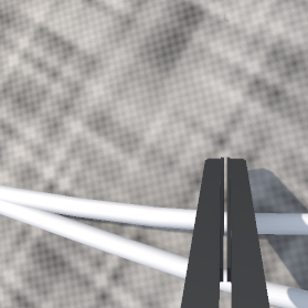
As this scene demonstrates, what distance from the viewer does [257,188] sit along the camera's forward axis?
124 millimetres

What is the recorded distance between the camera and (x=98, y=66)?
0.145m

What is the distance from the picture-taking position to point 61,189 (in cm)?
14.6

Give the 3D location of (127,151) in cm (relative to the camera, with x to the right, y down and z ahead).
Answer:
(-0.7, -0.1, 13.9)

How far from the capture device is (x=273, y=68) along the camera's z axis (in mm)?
125

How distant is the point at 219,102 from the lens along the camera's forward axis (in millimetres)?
130

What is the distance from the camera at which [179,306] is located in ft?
0.425

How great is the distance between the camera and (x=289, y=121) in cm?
12.2

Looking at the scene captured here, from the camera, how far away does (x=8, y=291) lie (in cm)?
14.9

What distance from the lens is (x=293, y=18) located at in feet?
0.406
